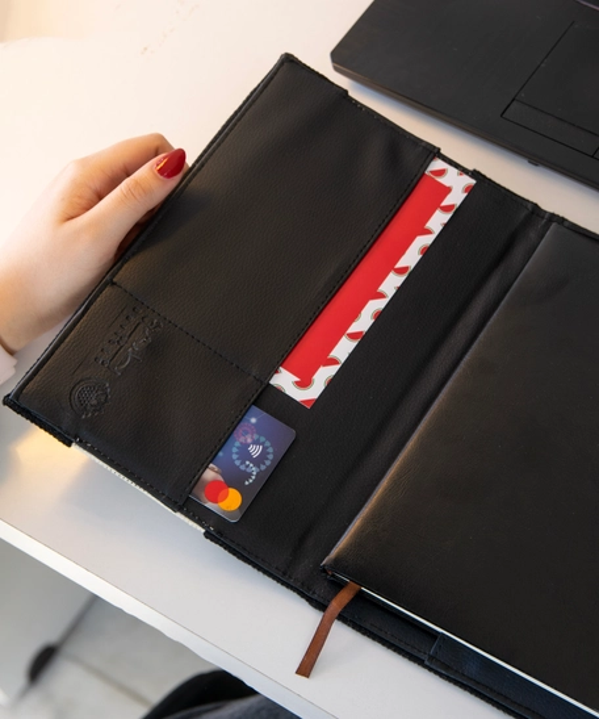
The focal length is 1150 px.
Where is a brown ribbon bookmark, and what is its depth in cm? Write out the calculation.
Position in the image: (326, 628)
Endpoints: (300, 676), (352, 582)
Span in pixels = √((352 - 300)² + (676 - 582)²) = 107 px
Physical span ≈ 5.1 cm
Depth = focal length · physical span / span in pixels = 1150 · 5.1 / 107 = 54.8 cm
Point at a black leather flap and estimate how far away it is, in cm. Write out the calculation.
Position in the image: (275, 217)
Endpoints: (183, 327), (364, 109)
Span in pixels = √((364 - 183)² + (327 - 109)²) = 283 px
Physical span ≈ 14.6 cm
Depth = focal length · physical span / span in pixels = 1150 · 14.6 / 283 = 59.3 cm
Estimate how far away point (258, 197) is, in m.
0.592
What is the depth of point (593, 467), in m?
0.541
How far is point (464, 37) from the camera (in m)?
0.664
